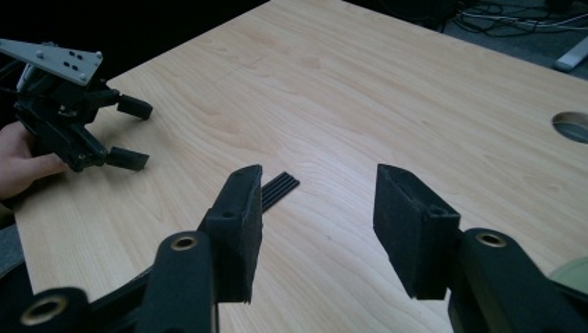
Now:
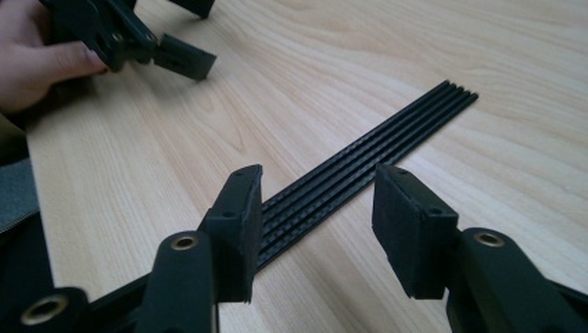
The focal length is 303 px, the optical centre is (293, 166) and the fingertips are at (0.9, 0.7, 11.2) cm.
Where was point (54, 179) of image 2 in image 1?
[36, 244]
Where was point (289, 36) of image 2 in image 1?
[200, 136]
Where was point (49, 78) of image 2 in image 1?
[33, 177]
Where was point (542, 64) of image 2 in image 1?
[340, 159]
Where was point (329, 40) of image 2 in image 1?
[225, 140]
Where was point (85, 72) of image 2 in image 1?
[59, 171]
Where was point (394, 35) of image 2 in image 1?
[264, 137]
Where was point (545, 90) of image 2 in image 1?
[337, 177]
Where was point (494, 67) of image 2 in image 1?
[315, 161]
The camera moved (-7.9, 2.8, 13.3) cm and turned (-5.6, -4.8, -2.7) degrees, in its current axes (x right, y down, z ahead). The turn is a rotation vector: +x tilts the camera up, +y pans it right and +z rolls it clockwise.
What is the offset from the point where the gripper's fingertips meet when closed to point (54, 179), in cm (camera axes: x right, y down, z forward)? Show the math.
In image 1: (36, 244)
Lens distortion: small
Without the rotation = (36, 244) rotated by (5.6, 4.8, 2.7) degrees = (78, 199)
Disparity in x = 78 - 54 = 24 px
Pixels from centre = 78 - 293 = -215 px
Depth = (focal length * move right - pixels from centre * move ahead) / disparity = (303 * (-7.9) - (-215) * 13.3) / 24 = (-2393.7 - (-2859.5)) / 24 = 465.8 / 24 = 19.4 cm
Right of the camera: about -15.5 cm
Down from the camera: about 0.9 cm
Offset = (right, down, depth) - fingertips = (-15.5, 0.9, 19.4) - (0.9, 0.7, 11.2) = (-16.4, 0.2, 8.2) cm
If I closed now, would that point be between the fingertips? no
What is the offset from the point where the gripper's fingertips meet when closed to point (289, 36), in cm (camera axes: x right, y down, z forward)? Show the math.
In image 1: (200, 136)
Lens distortion: small
Without the rotation = (200, 136) rotated by (5.6, 4.8, 2.7) degrees = (228, 103)
Disparity in y = 103 - 36 = 67 px
Pixels from centre = 103 - 166 = -63 px
Depth = (focal length * move down - pixels from centre * move ahead) / disparity = (303 * 2.8 - (-63) * 13.3) / 67 = (848.4 - (-837.9)) / 67 = 1686.3 / 67 = 25.2 cm
Right of the camera = (x - centre x) * depth / focal length = (289 - 293) * 25.2 / 303 = -0.3 cm
Down from the camera = (y - centre y) * depth / focal length = (36 - 166) * 25.2 / 303 = -10.8 cm
Offset = (right, down, depth) - fingertips = (-0.3, -10.8, 25.2) - (0.9, 0.7, 11.2) = (-1.2, -11.5, 14.0) cm
If I closed now, would that point be between the fingertips? no
